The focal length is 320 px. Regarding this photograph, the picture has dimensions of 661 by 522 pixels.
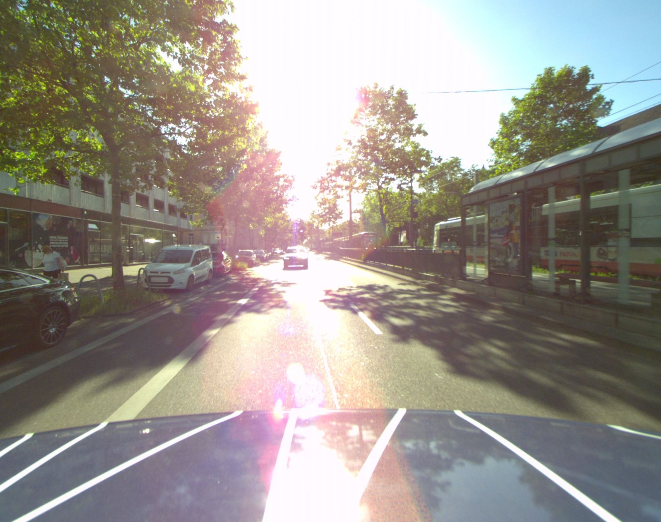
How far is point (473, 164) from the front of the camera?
5528cm

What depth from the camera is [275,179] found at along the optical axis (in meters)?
21.6

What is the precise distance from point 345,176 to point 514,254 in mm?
14937

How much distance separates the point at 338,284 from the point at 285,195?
1257 centimetres

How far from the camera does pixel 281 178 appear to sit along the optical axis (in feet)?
72.8

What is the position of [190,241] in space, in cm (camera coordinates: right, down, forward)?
(-2728, -371, 5853)

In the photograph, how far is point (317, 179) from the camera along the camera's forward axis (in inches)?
848

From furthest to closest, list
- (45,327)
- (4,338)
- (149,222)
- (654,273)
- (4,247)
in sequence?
(149,222), (4,247), (654,273), (45,327), (4,338)

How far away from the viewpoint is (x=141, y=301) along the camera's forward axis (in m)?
8.22

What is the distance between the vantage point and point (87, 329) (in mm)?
6399

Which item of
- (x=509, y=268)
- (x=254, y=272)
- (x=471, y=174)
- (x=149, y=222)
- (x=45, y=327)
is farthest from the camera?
(x=471, y=174)

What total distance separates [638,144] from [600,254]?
10.0 metres

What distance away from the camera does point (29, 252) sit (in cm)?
1462

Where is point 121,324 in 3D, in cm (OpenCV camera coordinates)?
(-490, 147, 696)

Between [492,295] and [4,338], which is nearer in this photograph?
[4,338]

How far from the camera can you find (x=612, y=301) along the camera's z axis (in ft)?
24.3

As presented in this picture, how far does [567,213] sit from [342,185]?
1178cm

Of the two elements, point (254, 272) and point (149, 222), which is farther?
point (149, 222)

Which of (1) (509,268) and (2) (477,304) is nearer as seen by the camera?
(1) (509,268)

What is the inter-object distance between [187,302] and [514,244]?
31.0 ft

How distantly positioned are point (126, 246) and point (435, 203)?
162 feet

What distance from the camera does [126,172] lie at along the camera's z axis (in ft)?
32.0

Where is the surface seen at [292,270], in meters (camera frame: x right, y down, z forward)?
(-2.83, 0.67, 22.60)
